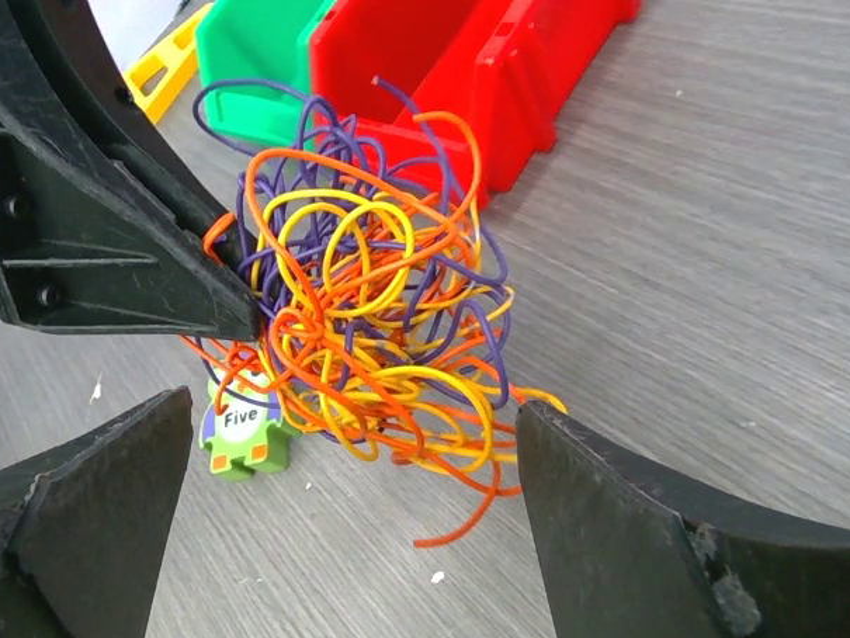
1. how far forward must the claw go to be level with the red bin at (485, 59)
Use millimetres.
That'd be 171 mm.
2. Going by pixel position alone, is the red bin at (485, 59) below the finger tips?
No.
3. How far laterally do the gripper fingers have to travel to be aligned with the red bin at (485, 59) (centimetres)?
Roughly 5.4 cm right.
